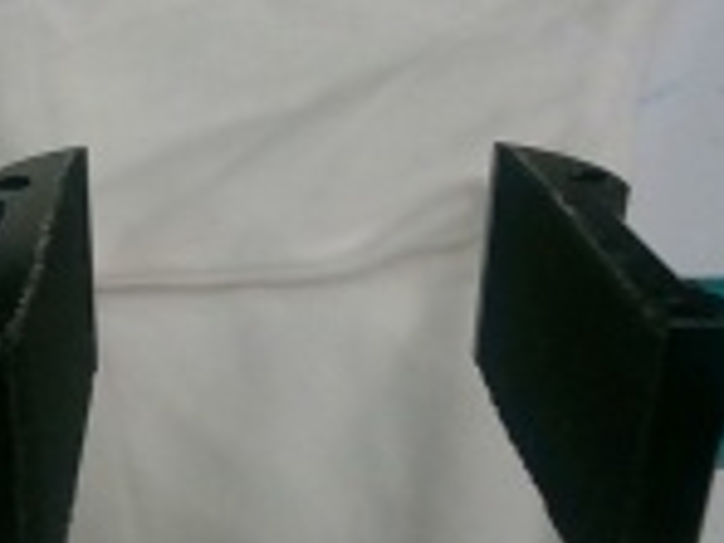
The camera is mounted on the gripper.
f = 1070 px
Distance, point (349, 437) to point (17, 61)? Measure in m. Looks like 0.106 m.
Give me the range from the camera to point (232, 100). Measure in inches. It's 8.2 in away.
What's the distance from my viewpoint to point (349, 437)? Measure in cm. It's about 17.0 cm away.
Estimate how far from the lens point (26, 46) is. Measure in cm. 21.3 cm or so.
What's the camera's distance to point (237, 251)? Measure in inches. About 7.3 in.
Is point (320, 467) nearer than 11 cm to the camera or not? No
